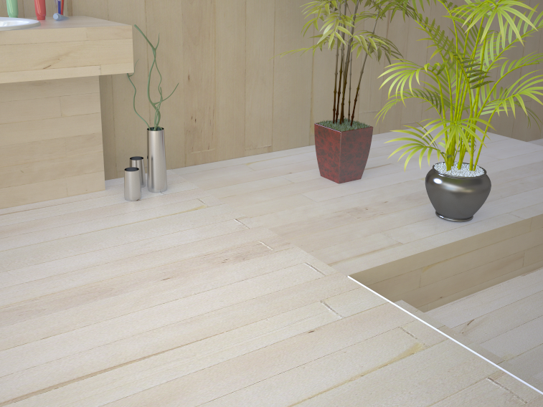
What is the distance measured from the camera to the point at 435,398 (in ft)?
5.18

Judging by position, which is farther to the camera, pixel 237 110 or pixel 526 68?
pixel 526 68

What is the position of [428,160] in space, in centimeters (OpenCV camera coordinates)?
(60, -17, 243)

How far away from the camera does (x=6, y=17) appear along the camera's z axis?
2397mm

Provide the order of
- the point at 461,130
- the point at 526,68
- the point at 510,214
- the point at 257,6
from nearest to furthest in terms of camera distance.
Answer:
the point at 461,130
the point at 510,214
the point at 257,6
the point at 526,68

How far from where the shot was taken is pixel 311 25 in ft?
11.2

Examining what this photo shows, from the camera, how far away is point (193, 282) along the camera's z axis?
6.84ft

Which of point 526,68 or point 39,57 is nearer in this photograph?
point 39,57

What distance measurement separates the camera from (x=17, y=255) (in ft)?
7.34

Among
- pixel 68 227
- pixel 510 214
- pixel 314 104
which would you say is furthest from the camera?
pixel 314 104

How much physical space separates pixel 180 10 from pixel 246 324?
1717 millimetres

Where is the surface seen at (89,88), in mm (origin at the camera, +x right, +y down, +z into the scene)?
(-788, -497, 2693)

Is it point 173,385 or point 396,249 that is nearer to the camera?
point 173,385

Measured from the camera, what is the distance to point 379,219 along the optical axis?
2636 mm

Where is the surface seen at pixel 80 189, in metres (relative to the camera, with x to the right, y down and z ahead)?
(-0.85, -0.06, 2.82)

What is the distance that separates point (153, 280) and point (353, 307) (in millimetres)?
653

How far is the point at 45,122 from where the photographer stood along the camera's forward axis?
2.63 metres

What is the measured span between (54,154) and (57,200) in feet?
0.67

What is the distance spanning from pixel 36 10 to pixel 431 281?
1.87 metres

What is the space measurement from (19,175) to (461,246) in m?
1.82

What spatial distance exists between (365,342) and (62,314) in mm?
882

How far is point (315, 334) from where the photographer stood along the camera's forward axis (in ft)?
5.98

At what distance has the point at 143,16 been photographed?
2868mm
